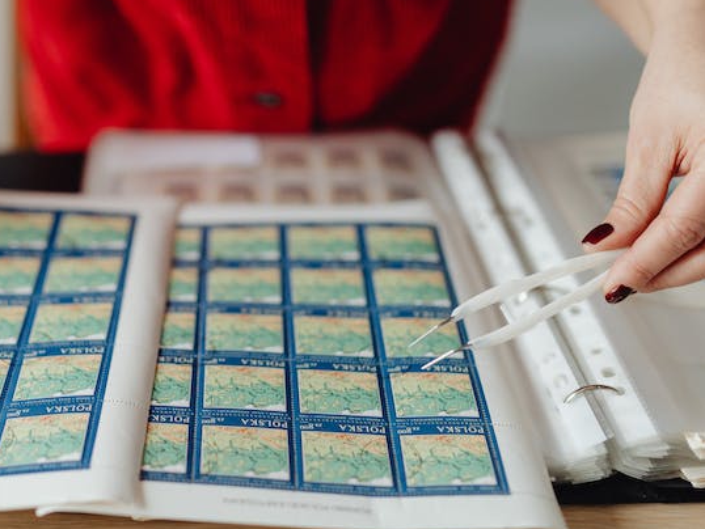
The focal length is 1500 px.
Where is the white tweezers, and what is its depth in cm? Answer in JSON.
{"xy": [522, 288], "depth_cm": 70.4}
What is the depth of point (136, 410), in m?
0.668
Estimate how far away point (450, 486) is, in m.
0.645
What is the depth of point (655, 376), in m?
0.693
